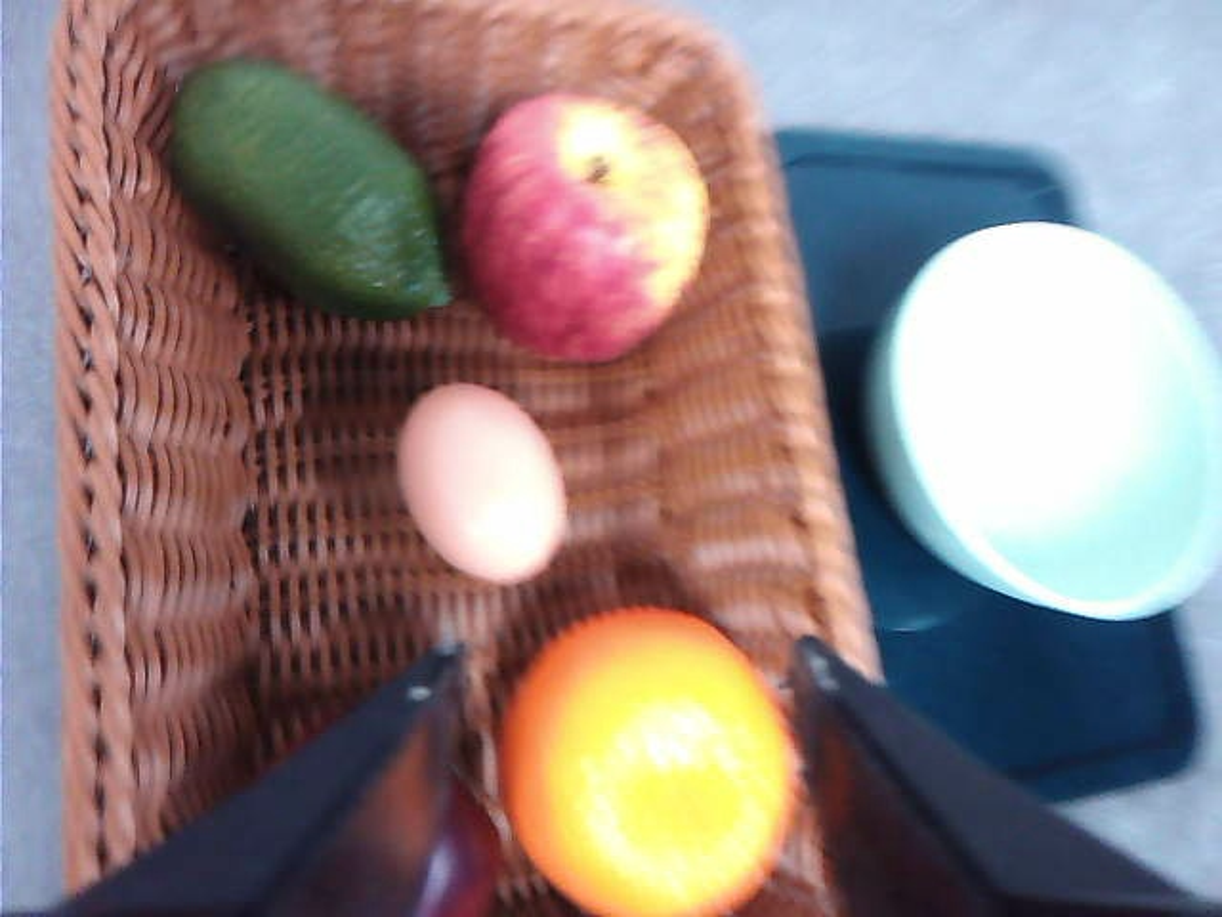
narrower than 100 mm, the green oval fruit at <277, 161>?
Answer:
Yes.
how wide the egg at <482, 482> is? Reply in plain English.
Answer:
43 mm or so.
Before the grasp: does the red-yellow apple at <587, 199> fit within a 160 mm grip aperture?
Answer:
Yes.
